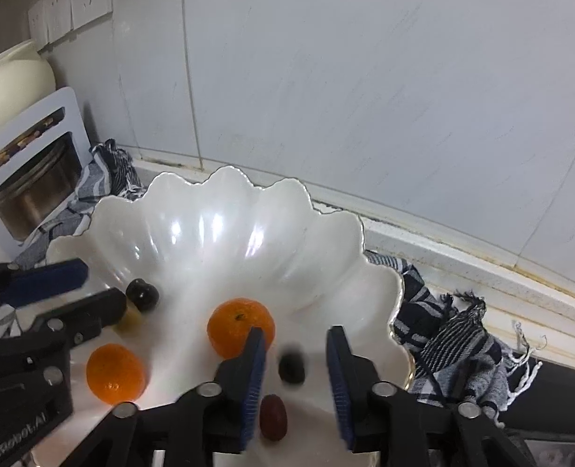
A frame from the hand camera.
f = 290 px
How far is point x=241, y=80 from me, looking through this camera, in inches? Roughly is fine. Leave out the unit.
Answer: 9
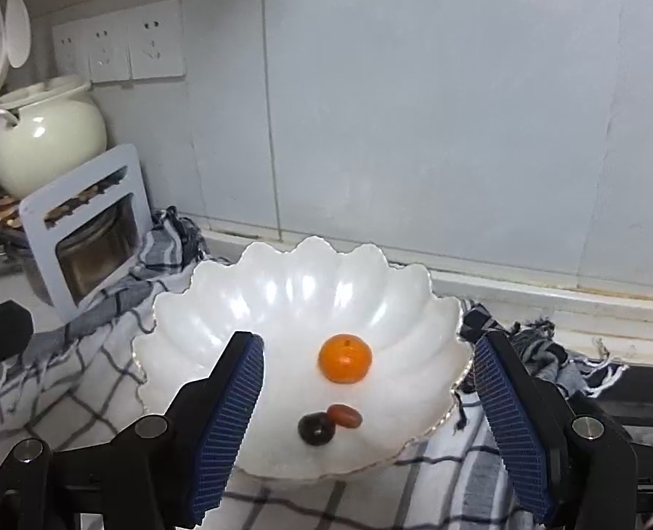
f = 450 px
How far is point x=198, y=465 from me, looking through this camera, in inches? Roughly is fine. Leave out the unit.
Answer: 3
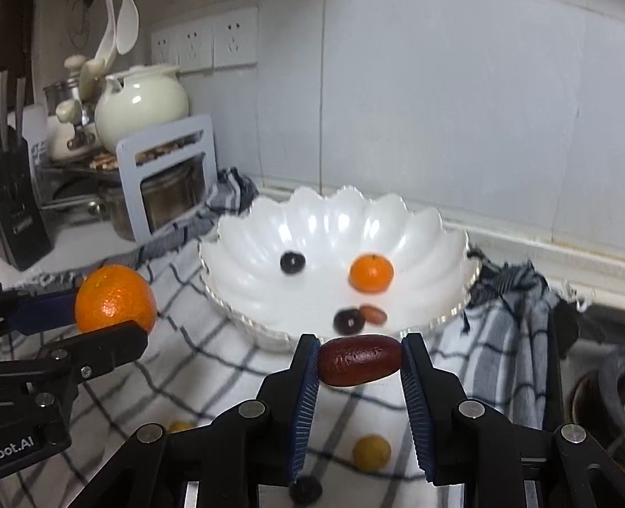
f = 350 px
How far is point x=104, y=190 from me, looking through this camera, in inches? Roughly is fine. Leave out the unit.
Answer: 18
